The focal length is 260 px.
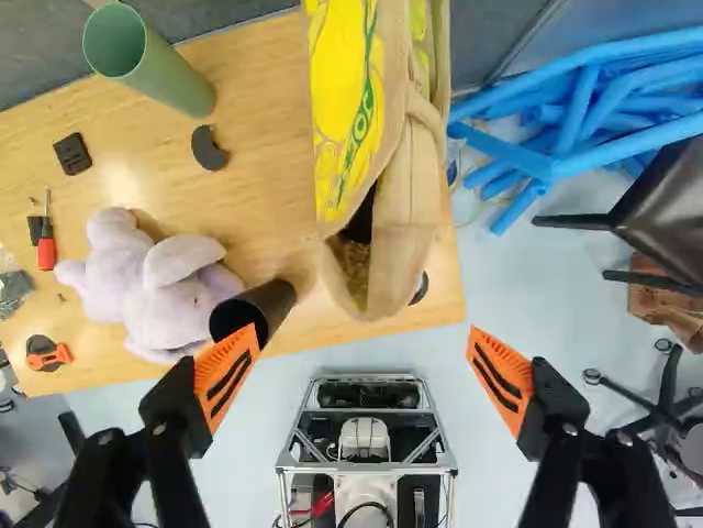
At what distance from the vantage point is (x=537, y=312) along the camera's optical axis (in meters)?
1.23

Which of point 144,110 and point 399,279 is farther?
point 144,110

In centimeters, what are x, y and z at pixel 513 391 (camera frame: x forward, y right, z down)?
(9.3, 5.4, 4.1)

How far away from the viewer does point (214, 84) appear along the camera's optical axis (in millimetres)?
463

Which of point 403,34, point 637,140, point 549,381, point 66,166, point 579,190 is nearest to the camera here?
point 549,381

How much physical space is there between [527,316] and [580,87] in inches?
35.45

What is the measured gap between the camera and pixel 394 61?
0.651 feet

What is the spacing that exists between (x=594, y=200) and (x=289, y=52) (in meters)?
1.33

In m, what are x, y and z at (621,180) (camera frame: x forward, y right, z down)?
(1.108, 1.120, -0.409)

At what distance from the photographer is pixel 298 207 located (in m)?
0.50

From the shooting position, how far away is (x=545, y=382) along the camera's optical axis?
8.7 centimetres

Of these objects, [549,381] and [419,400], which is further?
[419,400]

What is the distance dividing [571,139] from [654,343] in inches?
44.58

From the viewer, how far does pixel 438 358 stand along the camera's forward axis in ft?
4.30

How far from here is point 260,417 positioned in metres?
1.42

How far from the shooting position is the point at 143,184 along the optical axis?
50.3 cm

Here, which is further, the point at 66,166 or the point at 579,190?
the point at 579,190

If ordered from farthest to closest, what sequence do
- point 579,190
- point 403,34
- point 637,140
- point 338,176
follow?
point 579,190 → point 637,140 → point 338,176 → point 403,34

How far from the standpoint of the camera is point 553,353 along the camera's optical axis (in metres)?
1.26

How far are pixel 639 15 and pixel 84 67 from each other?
1385 millimetres

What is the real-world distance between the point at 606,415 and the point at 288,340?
1678mm

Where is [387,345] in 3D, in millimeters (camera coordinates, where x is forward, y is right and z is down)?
(1313, 132, 348)

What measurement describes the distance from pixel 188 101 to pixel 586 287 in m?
1.56
